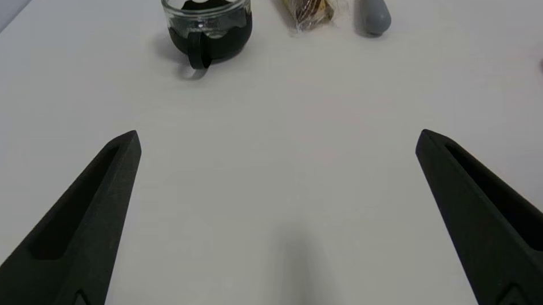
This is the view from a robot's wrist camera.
The distance between the lens and pixel (464, 185) is 10 centimeters.
The distance from pixel (56, 276) to pixel (414, 265) is 17 centimeters.
Between pixel (56, 276) and pixel (16, 165), the lens is nearest to pixel (56, 276).
Looking at pixel (344, 290) and pixel (384, 200), what sits nearer the lens is pixel (344, 290).
In camera coordinates, pixel (260, 131) has a depth of 27 centimeters.
The direct distance between pixel (384, 200) and pixel (16, 165) works out to 25 centimeters.
